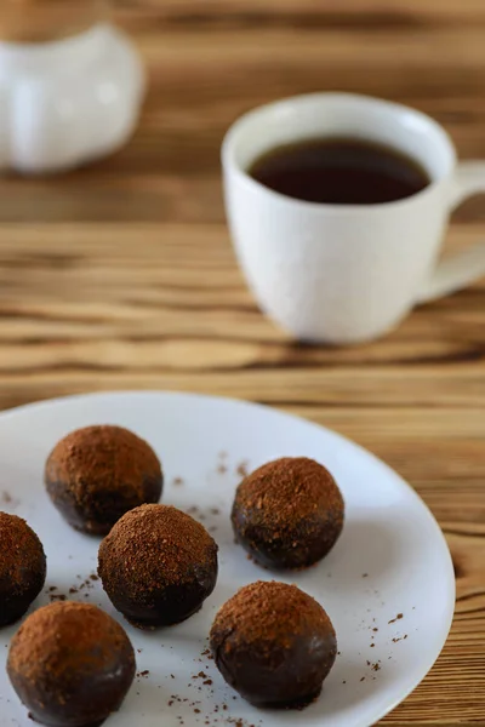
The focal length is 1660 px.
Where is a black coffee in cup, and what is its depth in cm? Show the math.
Location: (341, 172)
Endpoints: (251, 167), (428, 177)
Size in pixels = √((428 − 251)² + (177 − 167)²) = 177 px
Real size ≈ 6.3 cm
Distance = focal length × real size / size in pixels = 1660 × 6.3 / 177 = 59.1 cm
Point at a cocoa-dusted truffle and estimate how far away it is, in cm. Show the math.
Location: (274, 645)
Endpoints: (235, 594), (314, 697)
Size in pixels = √((314 − 235)² + (697 − 594)²) = 130 px
Real size ≈ 3.4 cm
Distance = focal length × real size / size in pixels = 1660 × 3.4 / 130 = 43.4 cm
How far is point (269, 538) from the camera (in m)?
0.48
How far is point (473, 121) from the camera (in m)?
0.74
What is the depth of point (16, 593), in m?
0.46
